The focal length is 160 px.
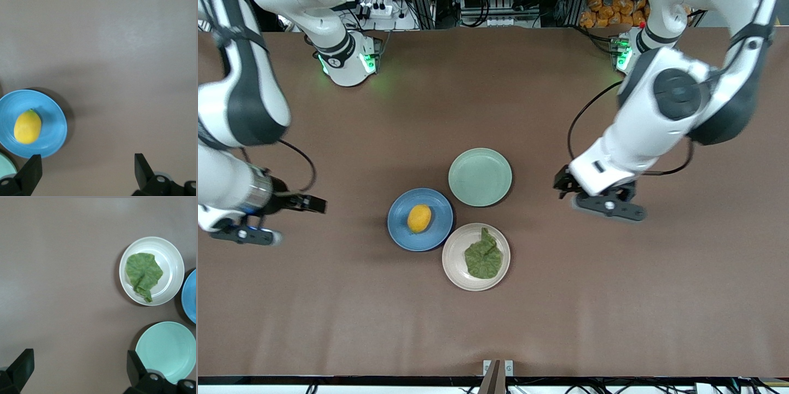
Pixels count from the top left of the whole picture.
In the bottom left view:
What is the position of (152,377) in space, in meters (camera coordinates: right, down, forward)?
(0.036, 0.054, 0.105)

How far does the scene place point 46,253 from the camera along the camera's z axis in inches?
17.23

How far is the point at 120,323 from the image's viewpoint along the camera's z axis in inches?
18.85

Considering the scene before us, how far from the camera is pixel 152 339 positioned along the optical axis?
0.49 m

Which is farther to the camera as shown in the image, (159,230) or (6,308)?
(159,230)

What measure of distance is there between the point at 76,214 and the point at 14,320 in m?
0.35

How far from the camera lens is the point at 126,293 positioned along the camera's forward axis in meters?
0.45

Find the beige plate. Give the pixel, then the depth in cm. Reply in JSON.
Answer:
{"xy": [170, 263], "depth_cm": 48.4}

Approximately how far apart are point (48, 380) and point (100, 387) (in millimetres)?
158

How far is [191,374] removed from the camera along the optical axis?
52.0 cm

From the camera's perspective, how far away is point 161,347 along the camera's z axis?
49.6cm

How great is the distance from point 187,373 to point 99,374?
0.904 feet

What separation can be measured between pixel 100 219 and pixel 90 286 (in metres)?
0.20

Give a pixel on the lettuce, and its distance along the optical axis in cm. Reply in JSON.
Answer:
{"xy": [143, 273], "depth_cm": 46.8}

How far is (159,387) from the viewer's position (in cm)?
9.5

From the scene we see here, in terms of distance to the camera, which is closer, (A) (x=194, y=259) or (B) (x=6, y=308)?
(B) (x=6, y=308)

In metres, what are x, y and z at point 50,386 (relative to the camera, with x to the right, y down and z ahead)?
(-0.141, 0.267, 0.455)

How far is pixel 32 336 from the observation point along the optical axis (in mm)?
441

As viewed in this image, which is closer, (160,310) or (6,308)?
(6,308)
